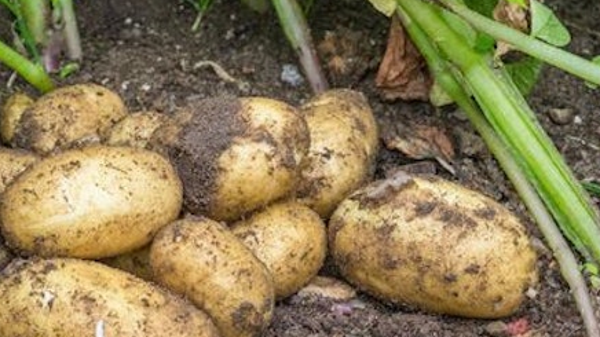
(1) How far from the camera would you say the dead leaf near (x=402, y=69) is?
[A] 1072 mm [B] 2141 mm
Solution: A
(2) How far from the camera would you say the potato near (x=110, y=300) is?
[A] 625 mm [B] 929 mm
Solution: B
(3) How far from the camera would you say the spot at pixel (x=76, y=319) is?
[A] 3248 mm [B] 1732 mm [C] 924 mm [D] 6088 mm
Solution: C
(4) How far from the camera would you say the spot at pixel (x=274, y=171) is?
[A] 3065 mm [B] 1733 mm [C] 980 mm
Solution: C
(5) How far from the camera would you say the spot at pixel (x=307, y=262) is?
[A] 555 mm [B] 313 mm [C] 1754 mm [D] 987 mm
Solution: D
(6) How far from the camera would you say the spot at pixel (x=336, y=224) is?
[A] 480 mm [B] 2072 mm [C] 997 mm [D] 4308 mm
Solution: C
